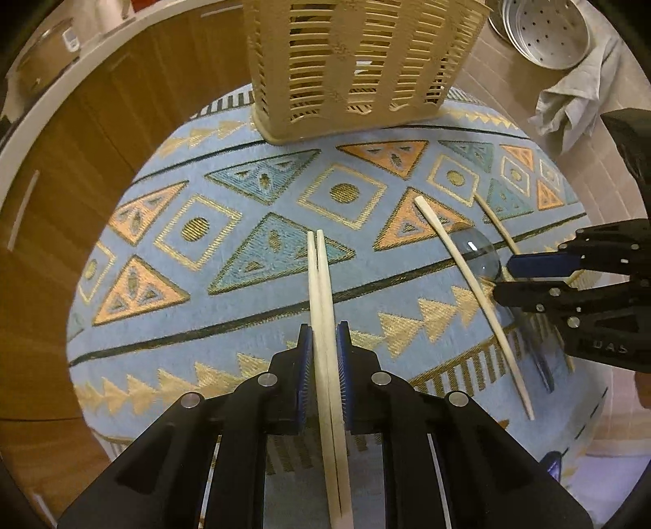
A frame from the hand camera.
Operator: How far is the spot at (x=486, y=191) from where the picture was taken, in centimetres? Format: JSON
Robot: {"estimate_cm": 18.4}
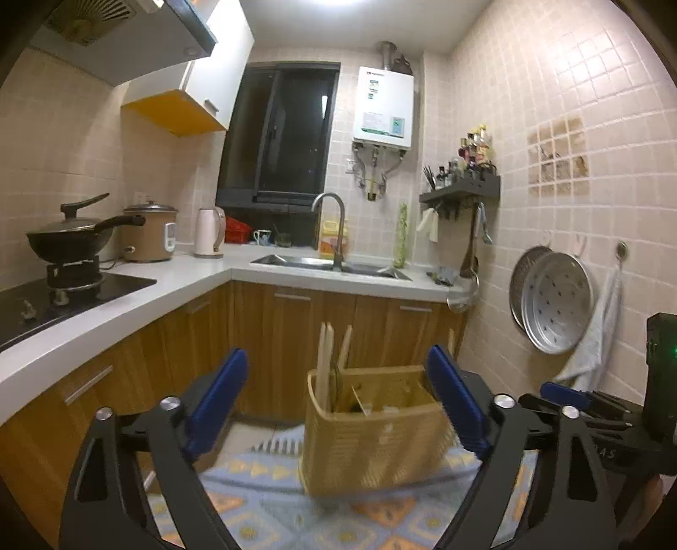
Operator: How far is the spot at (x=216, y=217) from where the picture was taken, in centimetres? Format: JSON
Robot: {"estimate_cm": 109.7}
